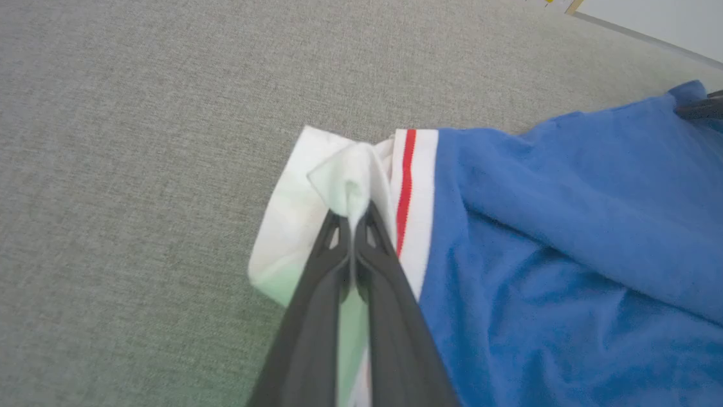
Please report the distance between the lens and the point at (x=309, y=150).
13.8 cm
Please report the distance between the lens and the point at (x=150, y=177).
13.0 cm
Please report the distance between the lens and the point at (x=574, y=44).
25.1 cm
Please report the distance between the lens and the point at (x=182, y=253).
12.1 cm
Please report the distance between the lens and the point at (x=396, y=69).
18.8 cm
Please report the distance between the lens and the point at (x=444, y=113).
17.9 cm
